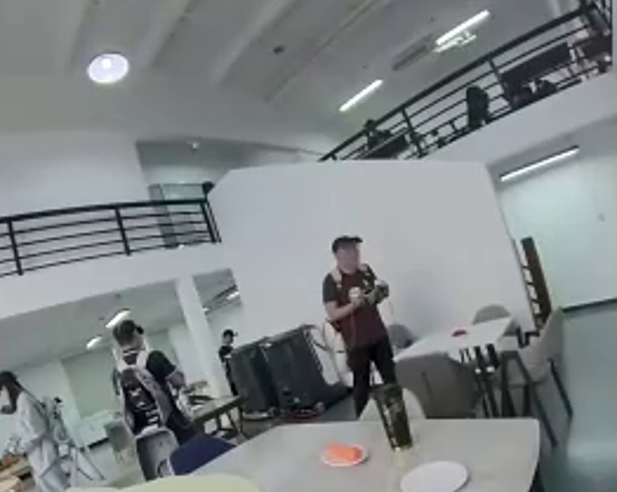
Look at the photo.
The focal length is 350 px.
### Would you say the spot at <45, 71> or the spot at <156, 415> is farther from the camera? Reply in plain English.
The spot at <45, 71> is further.

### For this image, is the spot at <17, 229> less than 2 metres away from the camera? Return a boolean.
False

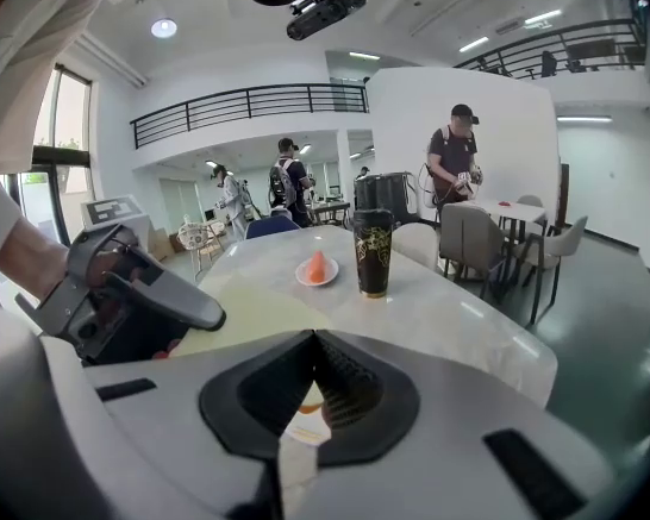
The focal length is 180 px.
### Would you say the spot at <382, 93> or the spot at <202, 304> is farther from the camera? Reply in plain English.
The spot at <382, 93> is further.

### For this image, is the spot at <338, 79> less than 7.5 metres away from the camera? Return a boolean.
True

